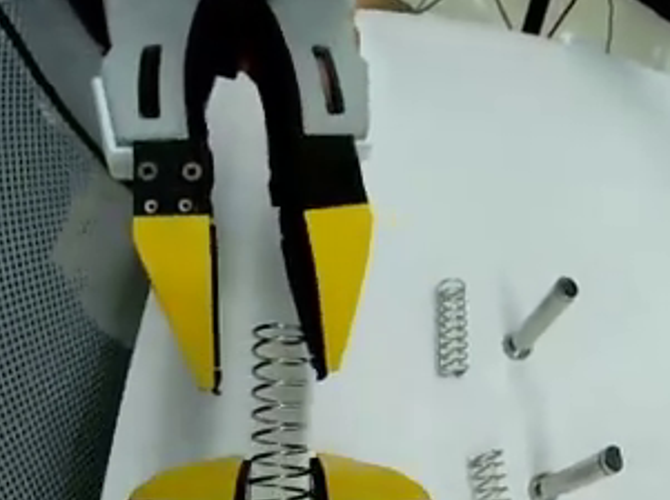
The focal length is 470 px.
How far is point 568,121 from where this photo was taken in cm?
39.9

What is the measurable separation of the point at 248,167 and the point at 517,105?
0.845ft

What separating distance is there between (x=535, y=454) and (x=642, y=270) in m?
0.173

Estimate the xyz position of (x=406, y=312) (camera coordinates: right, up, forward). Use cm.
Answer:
(3.9, -3.3, 25.1)

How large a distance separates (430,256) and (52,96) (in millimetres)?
228

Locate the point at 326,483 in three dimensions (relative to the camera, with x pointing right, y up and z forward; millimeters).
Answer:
(-1, -51, 94)

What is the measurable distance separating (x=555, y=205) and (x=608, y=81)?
28.8 centimetres

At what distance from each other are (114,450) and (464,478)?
0.535 ft

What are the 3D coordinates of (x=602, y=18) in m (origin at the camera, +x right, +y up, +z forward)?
(1.859, 1.528, 2.536)

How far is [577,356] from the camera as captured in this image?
9.56 inches

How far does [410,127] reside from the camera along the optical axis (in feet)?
1.170

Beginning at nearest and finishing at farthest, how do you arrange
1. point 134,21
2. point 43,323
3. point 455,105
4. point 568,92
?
1. point 134,21
2. point 43,323
3. point 455,105
4. point 568,92

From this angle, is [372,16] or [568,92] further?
[372,16]

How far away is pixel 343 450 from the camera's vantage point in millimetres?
200

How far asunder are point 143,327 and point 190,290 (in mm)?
127

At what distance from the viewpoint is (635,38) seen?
8.277ft

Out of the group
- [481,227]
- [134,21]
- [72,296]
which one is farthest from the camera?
[481,227]

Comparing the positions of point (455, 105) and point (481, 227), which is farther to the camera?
point (455, 105)

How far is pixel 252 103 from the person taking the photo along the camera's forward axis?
0.361m

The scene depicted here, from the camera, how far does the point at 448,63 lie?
1.431ft

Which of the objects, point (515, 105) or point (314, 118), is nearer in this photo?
point (314, 118)

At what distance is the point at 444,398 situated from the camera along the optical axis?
0.222 metres

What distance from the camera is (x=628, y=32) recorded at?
2578mm
